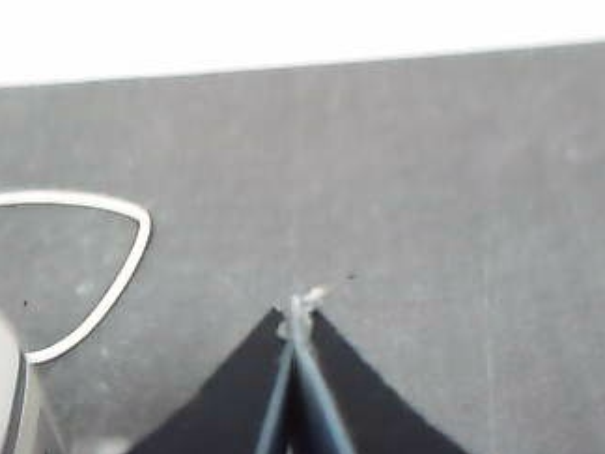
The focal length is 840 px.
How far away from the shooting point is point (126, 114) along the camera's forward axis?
72.3cm

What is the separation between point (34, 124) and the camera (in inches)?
28.42

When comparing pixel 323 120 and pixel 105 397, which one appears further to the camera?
pixel 323 120

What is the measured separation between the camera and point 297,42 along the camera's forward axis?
769 millimetres

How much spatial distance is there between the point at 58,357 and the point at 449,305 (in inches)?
9.83

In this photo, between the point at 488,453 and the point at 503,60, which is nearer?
the point at 488,453

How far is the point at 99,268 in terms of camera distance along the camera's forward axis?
0.59 metres

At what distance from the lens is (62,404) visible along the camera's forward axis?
513 mm

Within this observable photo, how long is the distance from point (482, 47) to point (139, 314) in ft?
1.33

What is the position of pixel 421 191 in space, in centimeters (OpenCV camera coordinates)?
(8.9, -2.7, 62.9)

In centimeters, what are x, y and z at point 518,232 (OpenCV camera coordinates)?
(15.1, 0.4, 59.1)

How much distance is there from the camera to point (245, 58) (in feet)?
2.54

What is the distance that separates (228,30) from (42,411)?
0.50 meters

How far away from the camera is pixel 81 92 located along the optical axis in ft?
2.46

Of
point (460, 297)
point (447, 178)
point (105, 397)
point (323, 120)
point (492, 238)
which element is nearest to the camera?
point (105, 397)

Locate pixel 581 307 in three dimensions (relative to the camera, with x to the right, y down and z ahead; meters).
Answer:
(0.177, 0.051, 0.540)

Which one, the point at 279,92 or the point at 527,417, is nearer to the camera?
the point at 527,417

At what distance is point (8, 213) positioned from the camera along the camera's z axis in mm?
640

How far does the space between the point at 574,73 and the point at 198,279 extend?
0.38m

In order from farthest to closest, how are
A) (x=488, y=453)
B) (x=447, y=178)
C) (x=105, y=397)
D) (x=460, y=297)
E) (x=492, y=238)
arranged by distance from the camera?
(x=447, y=178) → (x=492, y=238) → (x=460, y=297) → (x=105, y=397) → (x=488, y=453)

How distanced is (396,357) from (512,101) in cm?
28.3

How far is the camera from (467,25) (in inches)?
30.00

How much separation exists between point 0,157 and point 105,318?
0.689 feet
